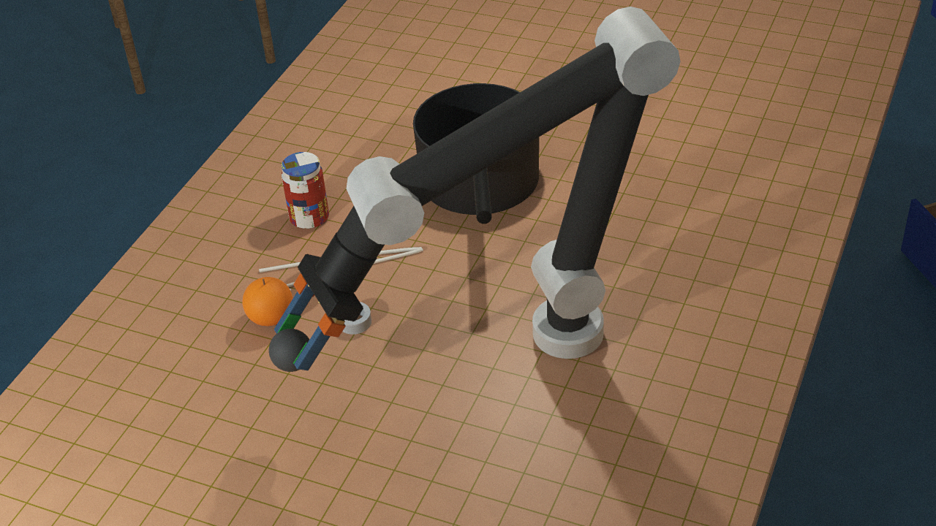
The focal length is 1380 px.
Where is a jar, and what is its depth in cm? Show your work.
Location: (304, 190)
Endpoints: (298, 152), (311, 228)
Span in the image = √((311 − 298)² + (228 − 152)²) = 77 px
Physical span ≈ 12.1 cm
Distance from the camera = focal length × physical span ÷ span in the image = 1380 × 12.1 ÷ 77 = 216.9 cm
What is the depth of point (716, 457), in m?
1.794
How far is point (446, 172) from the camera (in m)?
1.689
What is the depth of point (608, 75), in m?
1.667
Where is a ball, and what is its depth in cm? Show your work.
Location: (287, 348)
Endpoints: (280, 368), (293, 329)
Span in the image = √((293 − 280)² + (368 − 329)²) = 41 px
Physical span ≈ 5.4 cm
Distance from the camera = focal length × physical span ÷ span in the image = 1380 × 5.4 ÷ 41 = 181.8 cm
